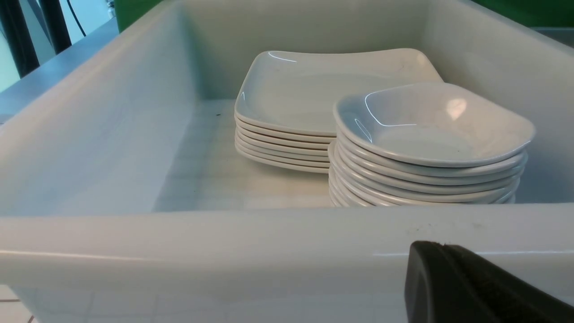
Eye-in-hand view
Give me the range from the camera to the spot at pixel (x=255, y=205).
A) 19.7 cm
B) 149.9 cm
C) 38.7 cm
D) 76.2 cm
C) 38.7 cm
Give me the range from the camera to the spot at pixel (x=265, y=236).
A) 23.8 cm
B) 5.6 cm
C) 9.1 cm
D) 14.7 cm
D) 14.7 cm
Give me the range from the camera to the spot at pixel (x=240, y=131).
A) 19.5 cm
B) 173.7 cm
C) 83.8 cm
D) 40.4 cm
D) 40.4 cm
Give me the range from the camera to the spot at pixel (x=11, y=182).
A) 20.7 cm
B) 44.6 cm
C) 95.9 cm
A) 20.7 cm
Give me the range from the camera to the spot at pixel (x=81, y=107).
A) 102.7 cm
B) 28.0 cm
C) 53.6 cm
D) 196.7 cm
B) 28.0 cm
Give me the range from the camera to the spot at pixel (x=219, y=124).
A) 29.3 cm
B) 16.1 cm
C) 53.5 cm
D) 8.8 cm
C) 53.5 cm
